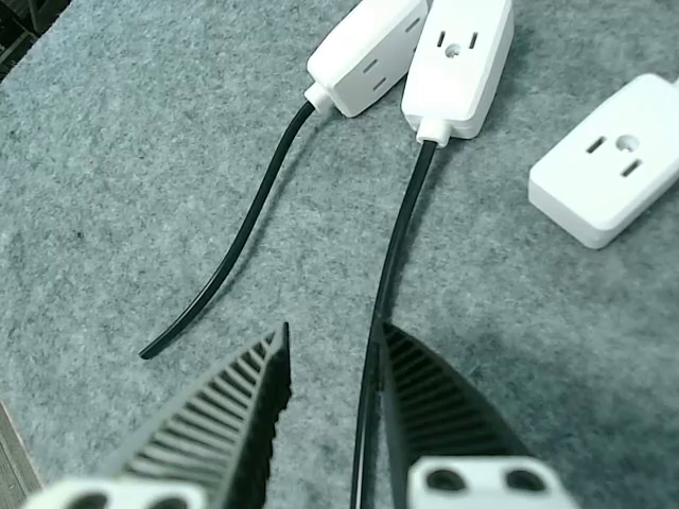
how far away is point <185, 182> from the camera in this shot
1) 23 cm
2) 15 cm
=> 1
how far away is point <219, 103> from the camera in this shot
1) 3 cm
2) 12 cm
3) 24 cm
4) 6 cm
=> 3
how far away is point <79, 190> from the camera in this shot
1) 16 cm
2) 26 cm
=> 2
how far away is point <572, 400> from the camera in this shot
1) 14 cm
2) 21 cm
3) 9 cm
4) 31 cm
=> 1
